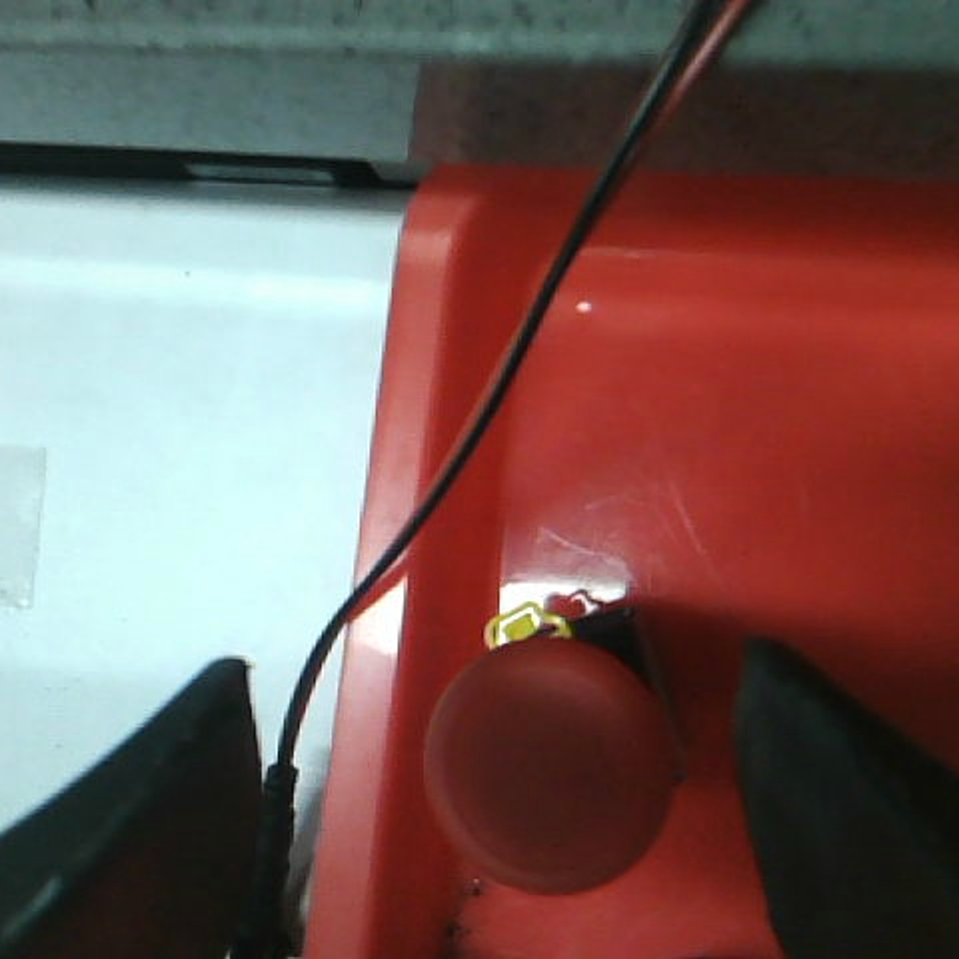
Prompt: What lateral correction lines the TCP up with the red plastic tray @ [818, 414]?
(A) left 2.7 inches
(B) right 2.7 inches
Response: (B)

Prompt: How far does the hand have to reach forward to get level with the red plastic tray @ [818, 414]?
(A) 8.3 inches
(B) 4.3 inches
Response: (B)

